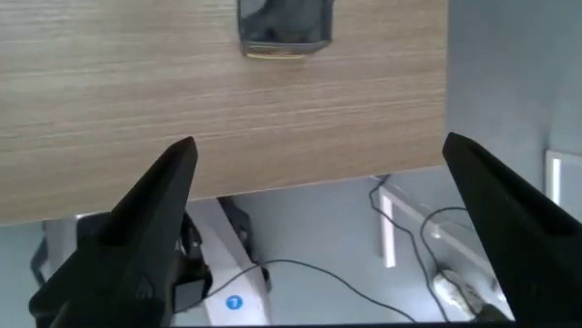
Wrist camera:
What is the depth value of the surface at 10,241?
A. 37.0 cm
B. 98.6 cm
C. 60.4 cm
B

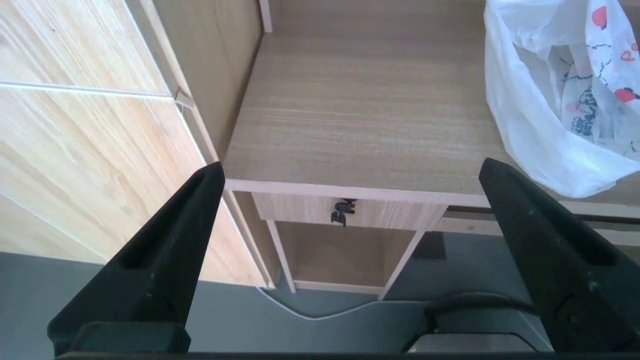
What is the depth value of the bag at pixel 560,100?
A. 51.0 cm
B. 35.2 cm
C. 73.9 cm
A

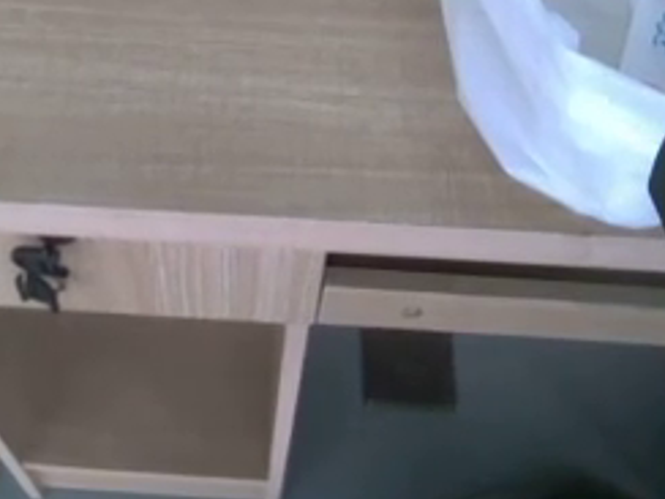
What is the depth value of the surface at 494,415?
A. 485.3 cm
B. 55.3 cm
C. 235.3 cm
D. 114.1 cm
D

